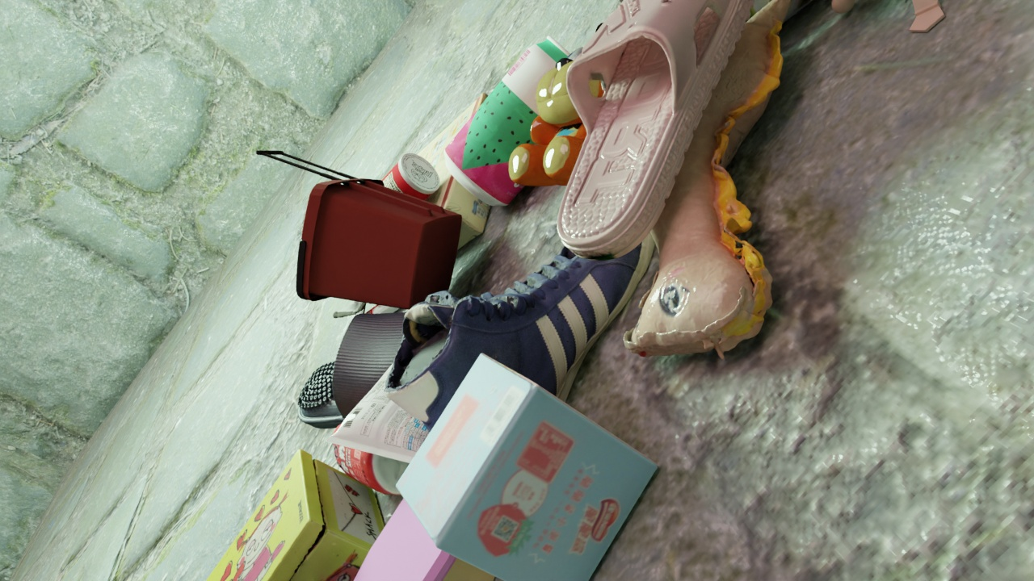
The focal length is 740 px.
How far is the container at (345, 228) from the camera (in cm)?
74.7
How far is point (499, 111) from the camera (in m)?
0.72
